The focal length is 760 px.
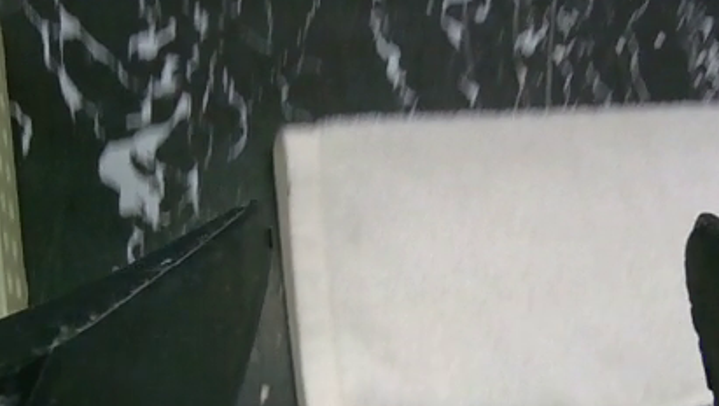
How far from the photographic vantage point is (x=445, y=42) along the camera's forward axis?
384 millimetres

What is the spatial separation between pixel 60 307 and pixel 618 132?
337 millimetres

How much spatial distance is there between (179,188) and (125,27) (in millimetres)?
80

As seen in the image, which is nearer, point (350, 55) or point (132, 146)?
point (132, 146)

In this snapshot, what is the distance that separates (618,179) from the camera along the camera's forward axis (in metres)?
0.381

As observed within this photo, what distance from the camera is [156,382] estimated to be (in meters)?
0.110

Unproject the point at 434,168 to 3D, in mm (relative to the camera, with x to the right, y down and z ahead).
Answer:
(37, -17, 366)

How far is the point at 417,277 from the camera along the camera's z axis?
1.154 feet

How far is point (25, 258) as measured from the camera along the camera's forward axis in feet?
1.079

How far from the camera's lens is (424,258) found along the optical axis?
355 millimetres

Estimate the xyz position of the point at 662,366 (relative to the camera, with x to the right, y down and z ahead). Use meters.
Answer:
(0.148, 0.081, 0.360)

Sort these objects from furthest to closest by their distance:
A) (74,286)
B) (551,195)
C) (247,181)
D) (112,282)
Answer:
1. (551,195)
2. (247,181)
3. (74,286)
4. (112,282)

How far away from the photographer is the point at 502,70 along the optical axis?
386 mm

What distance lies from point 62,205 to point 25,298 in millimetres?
40

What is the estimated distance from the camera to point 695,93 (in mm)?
404

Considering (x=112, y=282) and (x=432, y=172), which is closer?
(x=112, y=282)

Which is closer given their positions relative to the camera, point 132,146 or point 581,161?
point 132,146

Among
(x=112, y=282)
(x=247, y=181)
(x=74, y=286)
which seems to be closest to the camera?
(x=112, y=282)

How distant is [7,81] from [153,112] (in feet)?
0.195

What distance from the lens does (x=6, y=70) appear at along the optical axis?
34.5 cm

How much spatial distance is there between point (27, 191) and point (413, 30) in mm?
188

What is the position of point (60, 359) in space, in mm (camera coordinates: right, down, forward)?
(-31, 16, 88)

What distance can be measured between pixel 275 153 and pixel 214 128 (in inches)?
1.14
